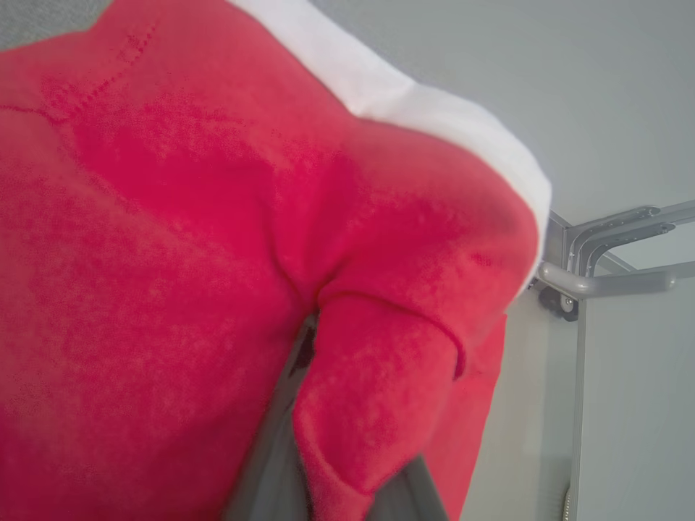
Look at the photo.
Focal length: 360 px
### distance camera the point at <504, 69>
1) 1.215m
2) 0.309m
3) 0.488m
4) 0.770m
3

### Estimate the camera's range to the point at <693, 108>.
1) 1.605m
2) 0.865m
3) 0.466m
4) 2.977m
3

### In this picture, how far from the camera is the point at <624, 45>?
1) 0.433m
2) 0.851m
1

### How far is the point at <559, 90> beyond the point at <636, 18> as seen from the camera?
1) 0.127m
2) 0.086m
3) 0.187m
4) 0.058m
2

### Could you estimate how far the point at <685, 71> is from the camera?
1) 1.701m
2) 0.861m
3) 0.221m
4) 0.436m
4

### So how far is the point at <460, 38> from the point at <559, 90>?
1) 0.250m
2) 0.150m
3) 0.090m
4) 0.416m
2

